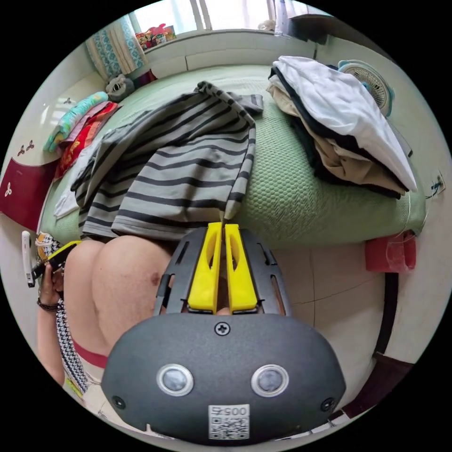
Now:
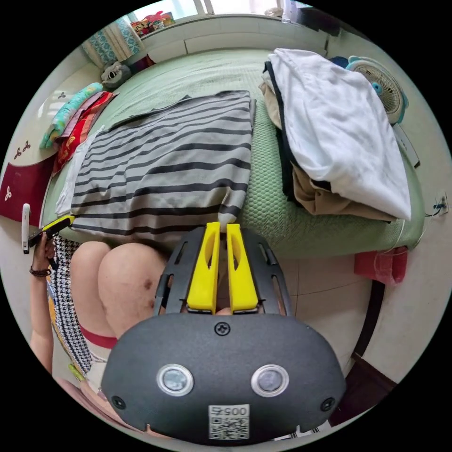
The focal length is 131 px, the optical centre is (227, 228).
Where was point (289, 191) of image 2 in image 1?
[317, 162]
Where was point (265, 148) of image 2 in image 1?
[282, 135]
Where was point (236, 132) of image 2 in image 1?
moved
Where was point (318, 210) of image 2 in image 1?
[347, 174]
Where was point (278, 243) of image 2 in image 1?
[309, 222]
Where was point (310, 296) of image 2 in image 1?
[327, 299]
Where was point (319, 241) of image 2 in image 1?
[345, 218]
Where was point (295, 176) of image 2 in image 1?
[319, 147]
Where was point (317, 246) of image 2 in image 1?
[344, 224]
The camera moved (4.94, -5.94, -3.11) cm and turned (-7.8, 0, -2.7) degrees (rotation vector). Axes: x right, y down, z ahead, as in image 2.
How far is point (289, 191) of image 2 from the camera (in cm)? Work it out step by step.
Match in image 1: (317, 162)
Lens distortion: too large to triangulate
Depth ≈ 17.5 cm
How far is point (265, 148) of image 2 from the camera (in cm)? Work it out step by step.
Match in image 1: (282, 135)
Lens distortion: too large to triangulate
Depth ≈ 22.5 cm
